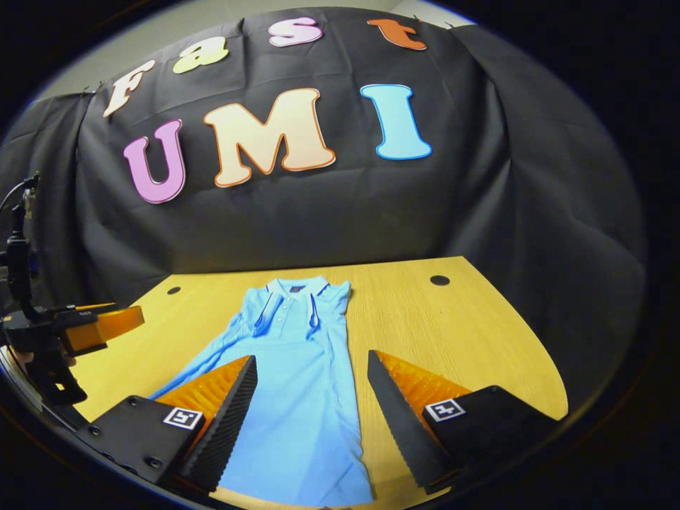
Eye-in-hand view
depth separation the table seen at <465, 332> to pixel <214, 163> - 17 cm.
depth order pixel <438, 255> vs the shirt seen at <298, 397> - farther - Pixel <438, 255>.
pixel <416, 406> z distance from camera - 8 cm.
Euclidean the shirt seen at <298, 397>–the table seen at <465, 332> - 33 cm.
pixel <385, 210> distance from viewpoint - 65 cm.
